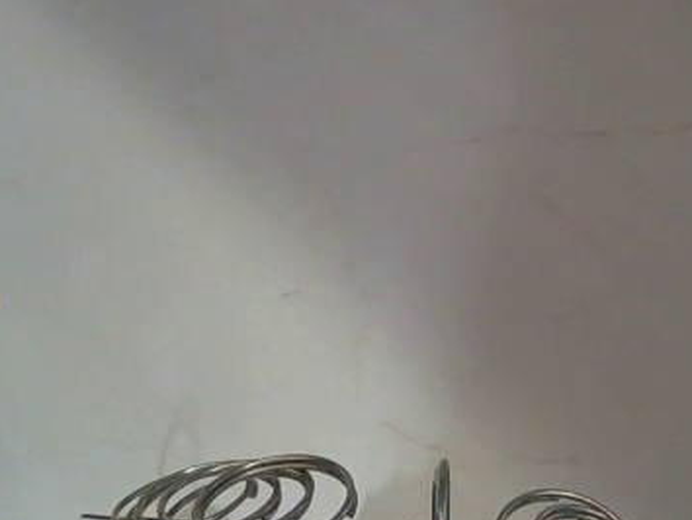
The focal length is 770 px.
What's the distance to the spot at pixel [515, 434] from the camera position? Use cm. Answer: 32.0 cm
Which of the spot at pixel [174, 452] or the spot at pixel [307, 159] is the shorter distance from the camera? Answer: the spot at pixel [174, 452]
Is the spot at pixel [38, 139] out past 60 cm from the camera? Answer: no
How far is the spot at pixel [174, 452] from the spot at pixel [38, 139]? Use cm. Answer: 17.9 cm
